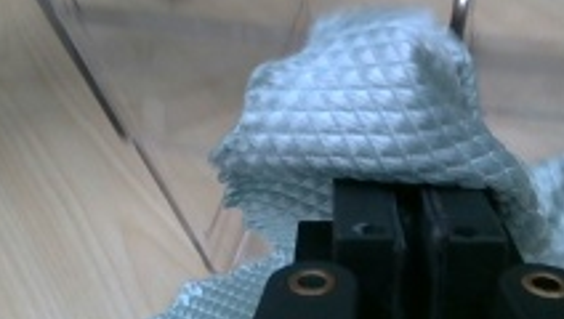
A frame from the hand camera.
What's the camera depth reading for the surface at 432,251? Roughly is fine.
~76 millimetres
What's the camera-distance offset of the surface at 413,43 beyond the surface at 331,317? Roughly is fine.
~28 millimetres
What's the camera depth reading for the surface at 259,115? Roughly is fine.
~100 millimetres
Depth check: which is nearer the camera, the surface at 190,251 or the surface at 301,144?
The surface at 301,144
